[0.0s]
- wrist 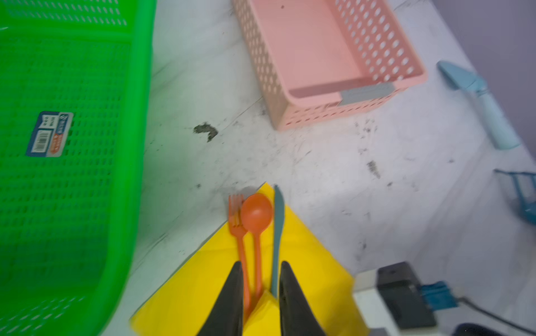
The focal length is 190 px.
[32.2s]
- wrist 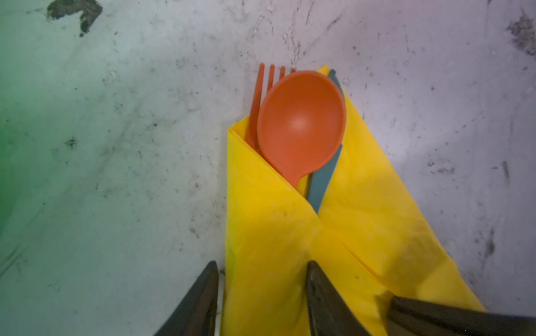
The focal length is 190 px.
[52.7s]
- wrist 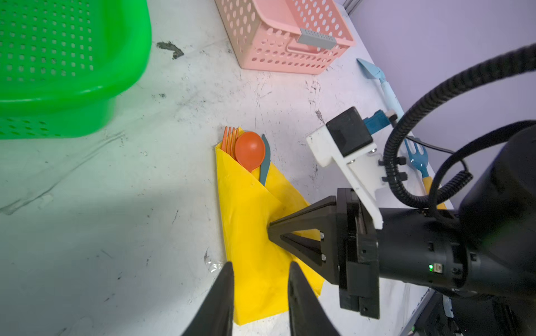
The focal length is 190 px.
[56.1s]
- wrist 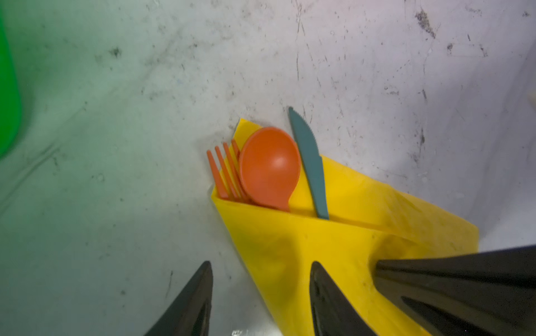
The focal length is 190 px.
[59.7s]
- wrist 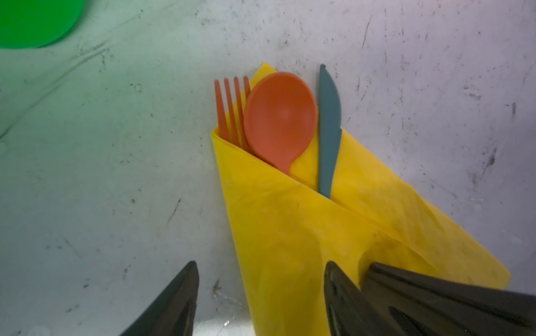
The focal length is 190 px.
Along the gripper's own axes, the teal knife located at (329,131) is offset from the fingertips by 4.1 cm right, 5.4 cm up and 4.8 cm forward.
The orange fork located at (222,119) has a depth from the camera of 10.8 cm.
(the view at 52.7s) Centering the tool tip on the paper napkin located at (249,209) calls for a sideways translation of 1.4 cm left.
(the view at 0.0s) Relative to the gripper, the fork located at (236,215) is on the left.
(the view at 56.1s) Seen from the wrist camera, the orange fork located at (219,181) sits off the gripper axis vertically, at 2.8 cm up.
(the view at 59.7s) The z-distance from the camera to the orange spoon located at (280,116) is 10.2 cm.
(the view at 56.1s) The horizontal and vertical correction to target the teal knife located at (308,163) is 3.2 cm right and 3.2 cm up.
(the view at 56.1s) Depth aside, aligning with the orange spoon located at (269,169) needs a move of 0.5 cm right and 3.5 cm up.
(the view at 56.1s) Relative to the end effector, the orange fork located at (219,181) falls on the left.
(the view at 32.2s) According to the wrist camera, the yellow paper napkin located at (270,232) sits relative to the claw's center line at 2.3 cm up.
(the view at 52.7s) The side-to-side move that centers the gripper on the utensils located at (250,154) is 1.3 cm left.
